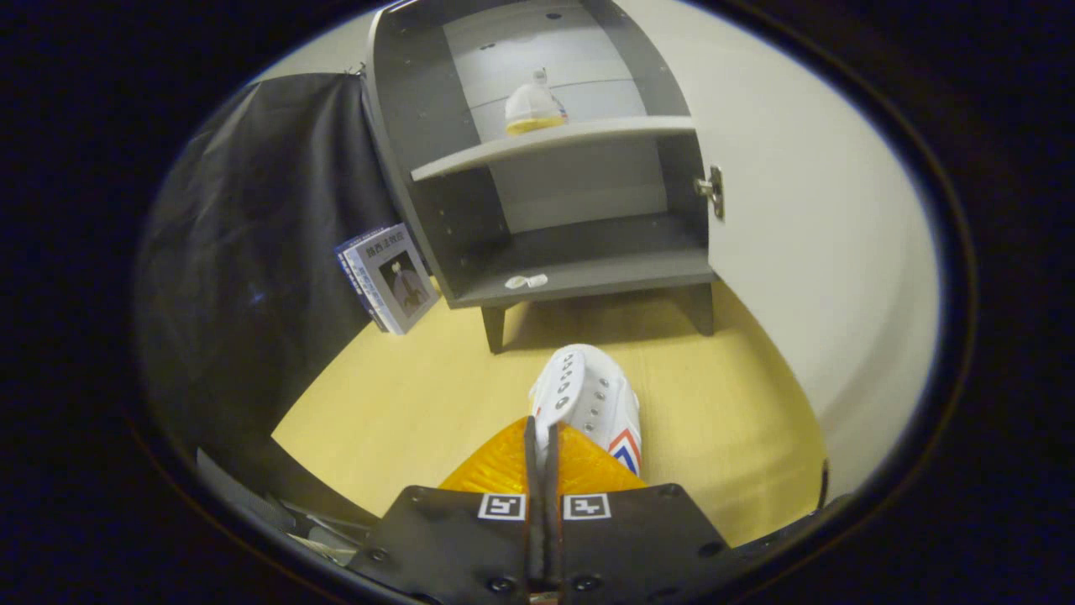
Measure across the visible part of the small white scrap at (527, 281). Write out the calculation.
Actual size ≈ 5.7 cm
Opposite edges: (504, 283), (547, 280)
Size in pixels = √((547 − 504)² + (283 − 280)²) = 43 px
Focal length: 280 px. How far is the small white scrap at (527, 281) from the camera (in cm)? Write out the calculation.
Depth = focal length × actual size / size in pixels = 280 × 5.7 / 43 = 37.1 cm
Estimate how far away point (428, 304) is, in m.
0.670
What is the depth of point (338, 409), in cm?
39.4
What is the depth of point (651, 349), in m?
0.344
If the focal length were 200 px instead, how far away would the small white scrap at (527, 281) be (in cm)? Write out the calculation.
Depth = focal length × actual size / size in pixels = 200 × 5.7 / 43 = 26.5 cm
